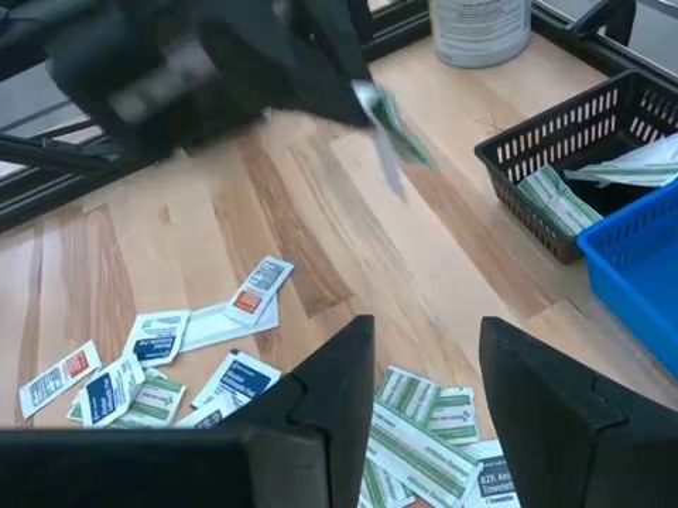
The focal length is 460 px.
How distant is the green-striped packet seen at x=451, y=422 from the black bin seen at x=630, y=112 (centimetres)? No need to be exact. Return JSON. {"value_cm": 29}
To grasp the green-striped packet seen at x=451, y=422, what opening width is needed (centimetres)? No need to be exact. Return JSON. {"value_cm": 3}
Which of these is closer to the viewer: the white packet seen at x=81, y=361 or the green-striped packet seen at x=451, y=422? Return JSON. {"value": "green-striped packet"}
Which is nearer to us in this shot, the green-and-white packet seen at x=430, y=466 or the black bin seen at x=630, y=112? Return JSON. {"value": "green-and-white packet"}
